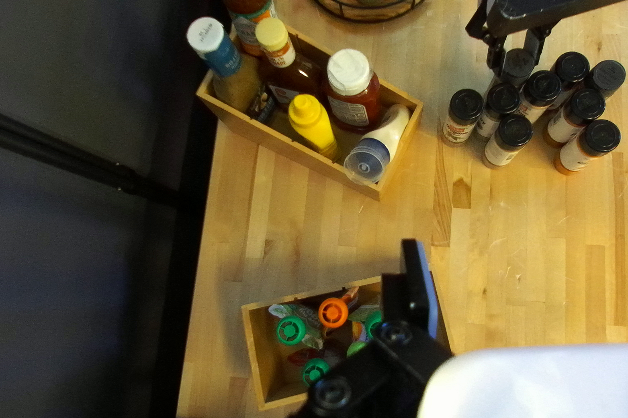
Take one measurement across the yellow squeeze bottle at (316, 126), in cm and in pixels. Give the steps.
Real size ≈ 4.0 cm
Edge pixels: (304, 137), (328, 117)
Size in the image = √((328 − 304)² + (137 − 117)²) = 31 px
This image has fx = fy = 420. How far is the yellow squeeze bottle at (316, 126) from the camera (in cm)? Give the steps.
Distance = focal length × real size ÷ size in the image = 420 × 4.0 ÷ 31 = 54.2 cm
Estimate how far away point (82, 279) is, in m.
0.63
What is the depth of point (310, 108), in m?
0.52
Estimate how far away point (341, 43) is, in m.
0.69
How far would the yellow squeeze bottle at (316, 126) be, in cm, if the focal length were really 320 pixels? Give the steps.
Distance = focal length × real size ÷ size in the image = 320 × 4.0 ÷ 31 = 41.3 cm
